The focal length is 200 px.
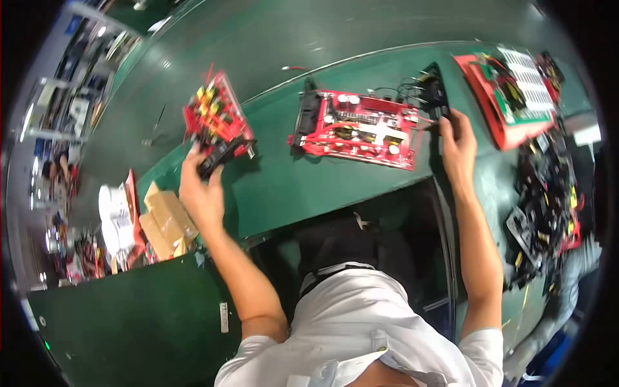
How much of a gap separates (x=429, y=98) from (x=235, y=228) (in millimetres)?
487

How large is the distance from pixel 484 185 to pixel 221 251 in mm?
520

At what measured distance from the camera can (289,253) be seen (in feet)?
3.37

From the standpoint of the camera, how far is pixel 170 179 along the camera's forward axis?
1.462 feet

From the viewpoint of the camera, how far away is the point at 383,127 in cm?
32.0

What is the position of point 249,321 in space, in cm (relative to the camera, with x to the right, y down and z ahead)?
(-10.8, 23.9, 31.5)

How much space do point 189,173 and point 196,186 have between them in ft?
0.09

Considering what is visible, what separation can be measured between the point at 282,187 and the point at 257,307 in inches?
9.42

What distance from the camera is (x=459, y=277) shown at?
11.14 inches

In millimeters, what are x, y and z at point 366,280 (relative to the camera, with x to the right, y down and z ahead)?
(136, 186, 401)

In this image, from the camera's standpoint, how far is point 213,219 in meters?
0.29

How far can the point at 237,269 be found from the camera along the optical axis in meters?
0.31

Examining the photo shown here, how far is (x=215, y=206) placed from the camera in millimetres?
296

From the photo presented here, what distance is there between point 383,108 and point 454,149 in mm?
163

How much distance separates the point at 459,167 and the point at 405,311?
0.26 m

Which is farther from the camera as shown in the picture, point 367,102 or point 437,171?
point 367,102

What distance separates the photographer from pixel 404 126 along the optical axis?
0.32 m

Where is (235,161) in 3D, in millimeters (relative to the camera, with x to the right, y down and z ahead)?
(-151, -77, 405)

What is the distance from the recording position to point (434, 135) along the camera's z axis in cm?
30.8
